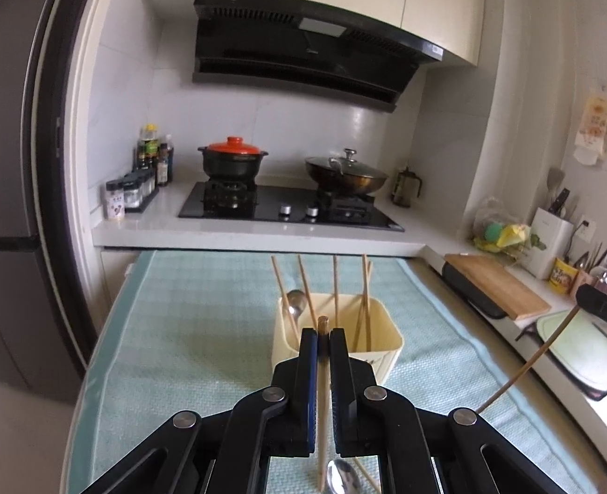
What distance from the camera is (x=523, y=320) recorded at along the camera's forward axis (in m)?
0.522

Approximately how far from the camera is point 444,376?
450mm

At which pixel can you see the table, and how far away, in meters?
(211,328), 0.492 meters

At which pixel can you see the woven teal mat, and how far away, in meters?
[183, 328], 0.476 meters

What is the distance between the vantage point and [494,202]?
949mm

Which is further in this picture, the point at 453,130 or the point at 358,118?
the point at 358,118

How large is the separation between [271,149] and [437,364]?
3.512 feet

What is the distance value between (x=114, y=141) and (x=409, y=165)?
1.287 meters

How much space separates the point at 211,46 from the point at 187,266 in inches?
31.40

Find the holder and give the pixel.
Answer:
[386,344]

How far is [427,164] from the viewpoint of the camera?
121.1 cm

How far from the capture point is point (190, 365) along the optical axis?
40.3cm

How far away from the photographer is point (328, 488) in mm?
255

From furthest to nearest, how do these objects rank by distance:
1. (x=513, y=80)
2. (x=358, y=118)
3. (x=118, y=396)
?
(x=358, y=118)
(x=513, y=80)
(x=118, y=396)

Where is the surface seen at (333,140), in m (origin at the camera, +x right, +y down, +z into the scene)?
(0.131, -0.489, 1.262)

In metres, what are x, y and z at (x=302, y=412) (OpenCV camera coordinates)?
(-0.001, 0.046, 0.071)

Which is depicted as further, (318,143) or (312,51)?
(318,143)

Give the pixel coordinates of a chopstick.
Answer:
(321, 445)

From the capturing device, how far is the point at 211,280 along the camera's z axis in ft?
2.062

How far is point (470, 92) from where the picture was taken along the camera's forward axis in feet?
2.960

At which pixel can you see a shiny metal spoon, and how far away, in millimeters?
[344,487], 248 millimeters

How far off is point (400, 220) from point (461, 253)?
32.6cm
